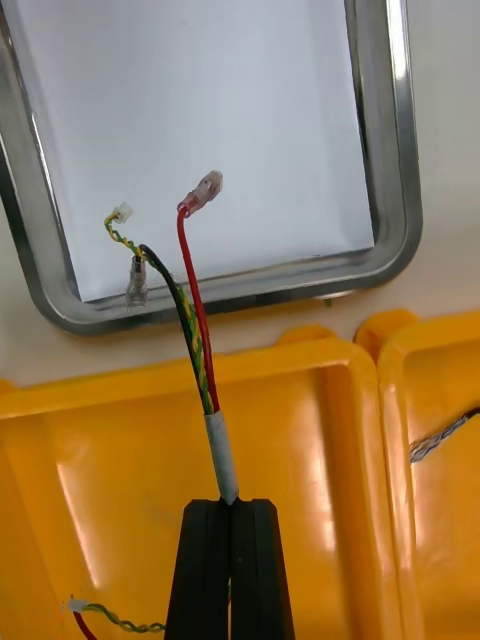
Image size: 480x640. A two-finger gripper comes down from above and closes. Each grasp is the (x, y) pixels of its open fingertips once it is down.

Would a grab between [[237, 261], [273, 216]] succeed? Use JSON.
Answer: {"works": false, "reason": "misses"}

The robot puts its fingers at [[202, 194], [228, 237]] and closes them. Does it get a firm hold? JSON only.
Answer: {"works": false, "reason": "misses"}

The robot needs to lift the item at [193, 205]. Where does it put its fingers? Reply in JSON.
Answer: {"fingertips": [[146, 225], [225, 254]]}

